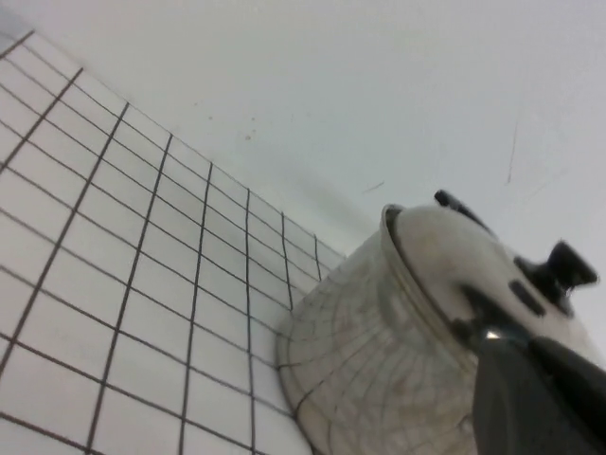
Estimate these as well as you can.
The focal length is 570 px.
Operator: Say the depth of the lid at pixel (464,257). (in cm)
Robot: 37.6 centimeters
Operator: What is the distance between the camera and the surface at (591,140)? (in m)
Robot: 0.640 meters
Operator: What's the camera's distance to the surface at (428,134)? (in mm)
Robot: 627 millimeters
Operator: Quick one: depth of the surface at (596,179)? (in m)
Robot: 0.670 meters
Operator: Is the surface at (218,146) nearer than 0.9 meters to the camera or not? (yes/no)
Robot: Yes
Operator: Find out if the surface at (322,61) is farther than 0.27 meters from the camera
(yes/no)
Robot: Yes
